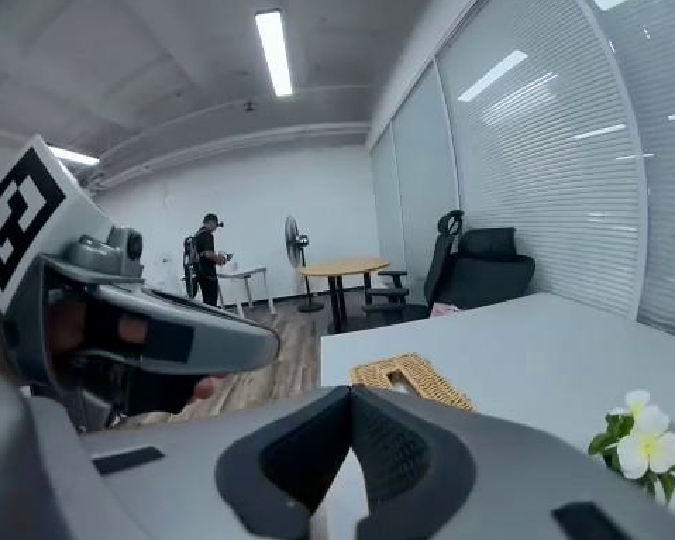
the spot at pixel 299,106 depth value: 2.92 metres
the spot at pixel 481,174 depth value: 1.05 metres
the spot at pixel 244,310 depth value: 3.22 metres
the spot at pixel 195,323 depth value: 0.09 metres
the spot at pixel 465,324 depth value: 0.60 metres
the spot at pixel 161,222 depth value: 3.22 metres
